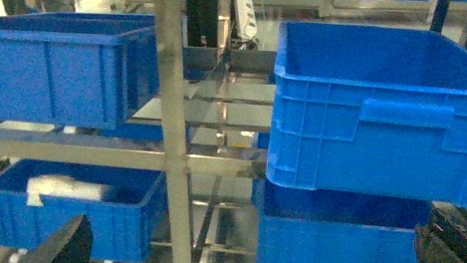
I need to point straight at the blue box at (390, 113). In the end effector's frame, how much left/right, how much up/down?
Right by 19.1 cm, then down by 15.7 cm
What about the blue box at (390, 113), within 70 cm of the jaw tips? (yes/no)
Yes
